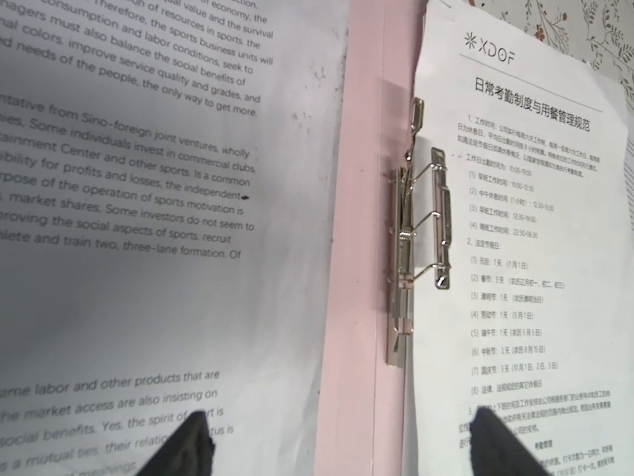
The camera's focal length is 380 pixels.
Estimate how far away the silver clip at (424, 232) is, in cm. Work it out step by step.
Real size ≈ 3.1 cm
Edge pixels: (390, 232), (450, 233)
Size in pixels = √((450 - 390)² + (233 - 232)²) = 60 px
Depth = focal length · real size / size in pixels = 380 · 3.1 / 60 = 19.6 cm
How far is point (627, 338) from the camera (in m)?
0.32
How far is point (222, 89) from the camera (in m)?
0.15
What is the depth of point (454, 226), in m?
0.22
